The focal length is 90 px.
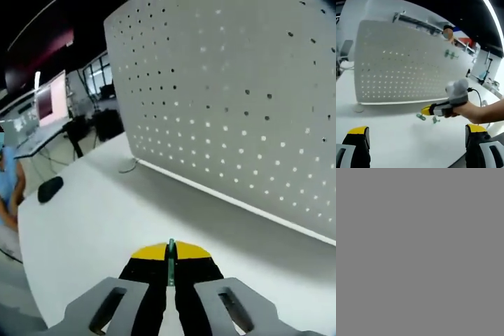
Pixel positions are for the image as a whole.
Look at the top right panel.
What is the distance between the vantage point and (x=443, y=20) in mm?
2705

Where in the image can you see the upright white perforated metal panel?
(402,64)

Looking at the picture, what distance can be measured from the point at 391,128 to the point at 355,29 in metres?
2.595

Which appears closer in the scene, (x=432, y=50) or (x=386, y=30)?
(x=386, y=30)

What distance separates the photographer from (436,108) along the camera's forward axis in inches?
10.97

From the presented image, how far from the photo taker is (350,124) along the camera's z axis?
0.763 ft

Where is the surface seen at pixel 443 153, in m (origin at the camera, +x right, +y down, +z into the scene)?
(0.096, 0.265, 0.249)

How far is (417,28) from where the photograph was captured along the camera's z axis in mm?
2453

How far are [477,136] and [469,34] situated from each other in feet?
15.889

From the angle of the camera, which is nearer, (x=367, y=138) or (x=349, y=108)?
(x=367, y=138)

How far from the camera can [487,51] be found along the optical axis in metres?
3.875

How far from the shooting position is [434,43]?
369 millimetres

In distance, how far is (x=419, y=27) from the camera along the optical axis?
8.069 feet

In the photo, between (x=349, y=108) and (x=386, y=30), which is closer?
(x=386, y=30)

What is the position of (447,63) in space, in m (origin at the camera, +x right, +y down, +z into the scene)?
(0.155, -0.116, 0.468)

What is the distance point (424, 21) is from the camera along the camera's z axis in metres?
2.018

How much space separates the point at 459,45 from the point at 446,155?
408.4 centimetres

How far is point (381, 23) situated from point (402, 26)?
0.081m
